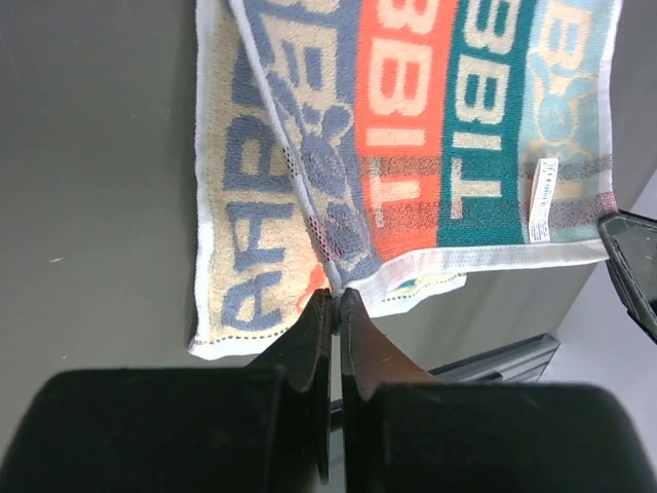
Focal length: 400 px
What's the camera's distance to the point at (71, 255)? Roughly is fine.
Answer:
~16 centimeters
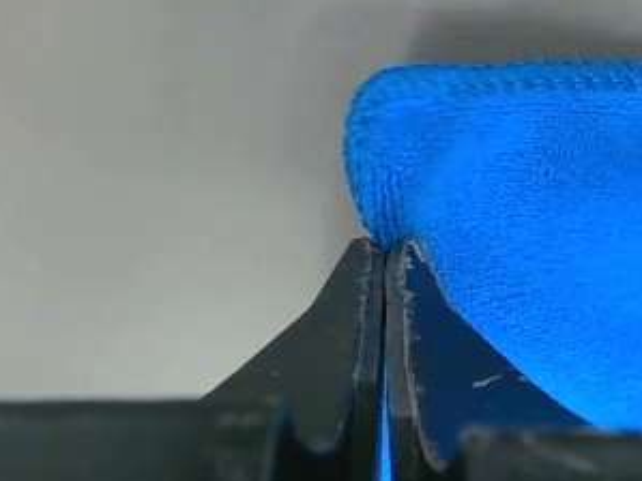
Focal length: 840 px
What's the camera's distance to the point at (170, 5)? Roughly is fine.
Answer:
~15 centimeters
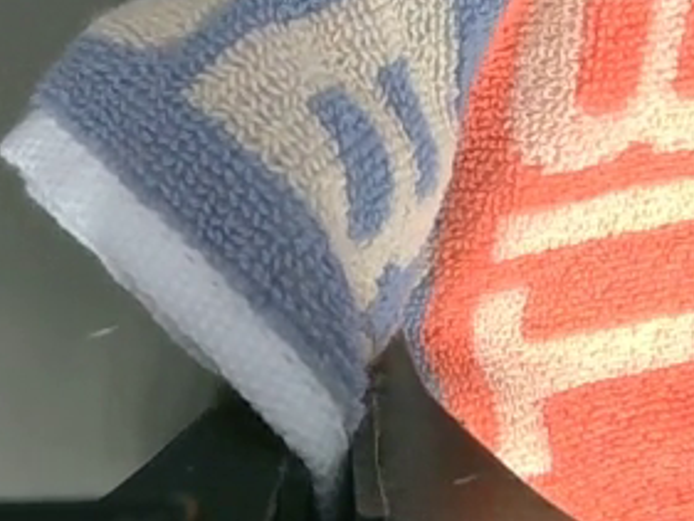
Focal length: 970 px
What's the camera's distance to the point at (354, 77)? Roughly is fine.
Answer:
~11 centimeters
